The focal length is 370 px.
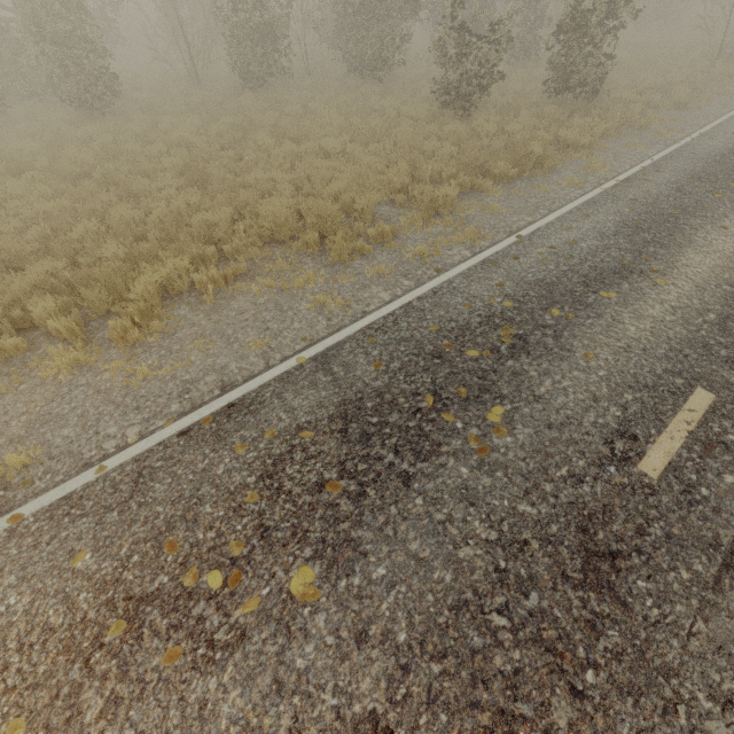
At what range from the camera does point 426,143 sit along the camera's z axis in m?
11.4

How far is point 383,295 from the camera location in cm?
601

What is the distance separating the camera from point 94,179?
10195 mm

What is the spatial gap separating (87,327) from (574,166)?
455 inches

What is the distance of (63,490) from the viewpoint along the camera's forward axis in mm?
3699

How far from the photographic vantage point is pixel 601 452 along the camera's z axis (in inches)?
142

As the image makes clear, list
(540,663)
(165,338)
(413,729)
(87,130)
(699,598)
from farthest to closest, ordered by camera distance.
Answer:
(87,130) > (165,338) > (699,598) > (540,663) > (413,729)

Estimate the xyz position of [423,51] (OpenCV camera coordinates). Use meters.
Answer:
(3.60, -20.06, 23.30)

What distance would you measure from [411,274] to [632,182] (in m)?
6.18

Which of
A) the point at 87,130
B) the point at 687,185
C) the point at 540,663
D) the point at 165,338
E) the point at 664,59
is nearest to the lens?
the point at 540,663

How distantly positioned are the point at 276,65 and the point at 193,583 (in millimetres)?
21398

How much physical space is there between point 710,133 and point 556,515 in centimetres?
1359

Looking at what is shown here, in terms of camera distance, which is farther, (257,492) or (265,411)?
(265,411)

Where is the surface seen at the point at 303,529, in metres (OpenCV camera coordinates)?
(-0.56, 1.43, 3.24)

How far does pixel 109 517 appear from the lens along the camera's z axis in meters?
3.44

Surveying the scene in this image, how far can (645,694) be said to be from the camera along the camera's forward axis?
94.5 inches

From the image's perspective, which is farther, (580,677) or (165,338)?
(165,338)

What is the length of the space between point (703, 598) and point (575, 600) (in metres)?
0.96

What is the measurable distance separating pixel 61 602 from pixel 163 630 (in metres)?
0.94

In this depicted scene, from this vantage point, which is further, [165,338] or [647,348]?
[165,338]

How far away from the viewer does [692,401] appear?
397 cm

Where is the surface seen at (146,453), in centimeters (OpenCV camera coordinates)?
(-237, 93, 395)

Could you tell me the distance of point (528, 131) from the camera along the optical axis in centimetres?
1073
